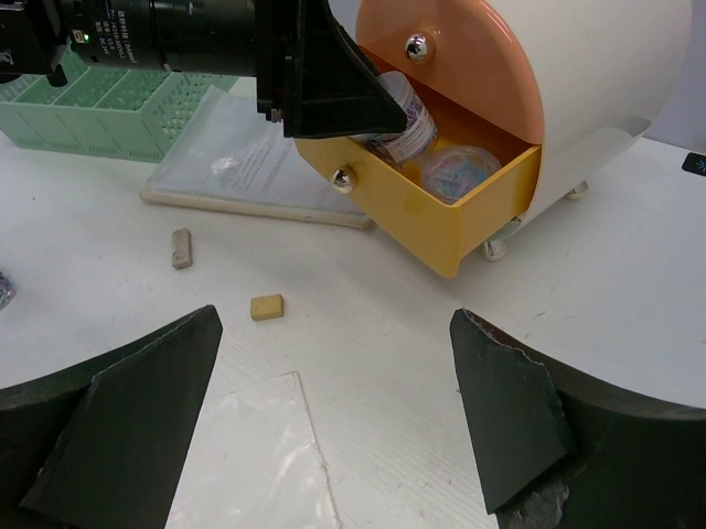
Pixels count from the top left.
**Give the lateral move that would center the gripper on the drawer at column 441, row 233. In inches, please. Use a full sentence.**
In the left-right direction, the drawer at column 441, row 233 is displaced from the claw by 2.7 inches to the right.

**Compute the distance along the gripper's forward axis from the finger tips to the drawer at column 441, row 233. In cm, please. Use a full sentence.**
Measured along the approach axis, the fingertips are short of the drawer at column 441, row 233 by 13.1 centimeters.

